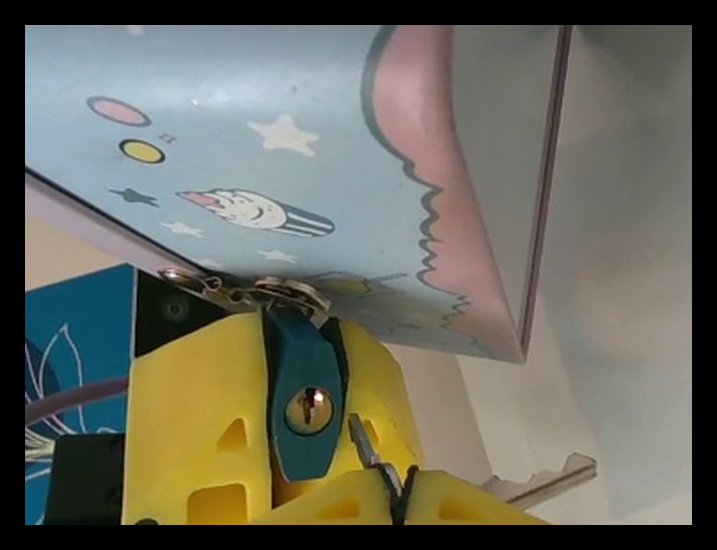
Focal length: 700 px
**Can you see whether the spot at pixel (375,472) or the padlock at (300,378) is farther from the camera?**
The padlock at (300,378).

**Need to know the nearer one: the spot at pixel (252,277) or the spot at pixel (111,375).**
The spot at pixel (252,277).

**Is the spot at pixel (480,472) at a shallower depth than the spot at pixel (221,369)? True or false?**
False.

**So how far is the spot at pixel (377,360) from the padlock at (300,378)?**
Around 1.0 inches.

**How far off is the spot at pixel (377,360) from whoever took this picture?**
Around 5.4 inches.

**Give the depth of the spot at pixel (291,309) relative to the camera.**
Around 4.9 inches.

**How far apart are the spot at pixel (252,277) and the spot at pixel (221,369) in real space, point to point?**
Around 0.8 inches.

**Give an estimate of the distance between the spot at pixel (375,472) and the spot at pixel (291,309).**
Around 1.7 inches.

